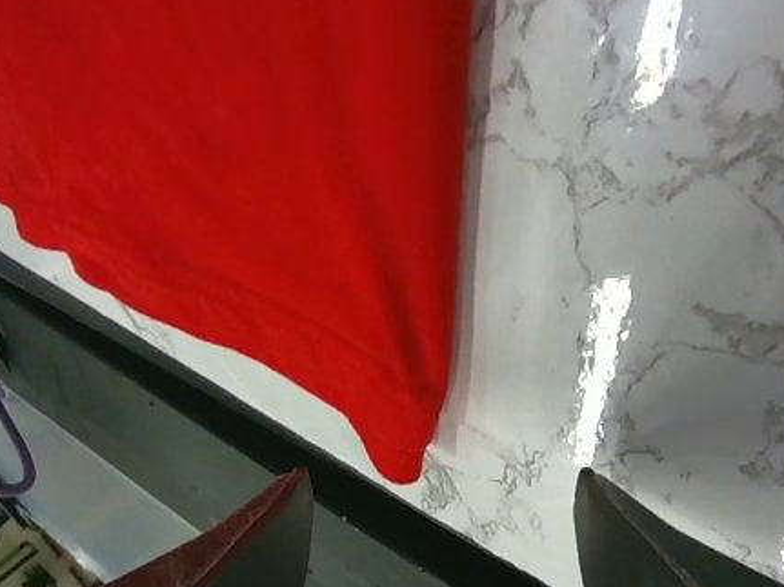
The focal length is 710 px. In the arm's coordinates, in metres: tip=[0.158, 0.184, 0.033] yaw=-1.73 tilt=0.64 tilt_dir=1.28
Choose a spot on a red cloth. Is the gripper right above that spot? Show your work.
Red cloth: at (226, 128)
Spot straight below the gripper: (508, 415)
Error right in the picture ≈ -0.072 m
Error up in the picture ≈ 0.052 m
Picture right, in the arm's axes = (cos(yaw), sin(yaw)) = (cos(-1.73), sin(-1.73)) = (-0.159, -0.987)
Picture up, in the arm's axes = (-sin(yaw), cos(yaw)) = (0.987, -0.159)
Move = error right × picture right + error up × picture up = -0.072 × (-0.159, -0.987) + 0.052 × (0.987, -0.159) = (0.063, 0.063) m
Goal = tip + move = (0.158, 0.184) + (0.063, 0.063) = (0.221, 0.247) m
Distance to move = √(0.063² + 0.063²) = 0.089 m
Lined up (within 0.02 m)? 0.089 ≥ 0.02, so no
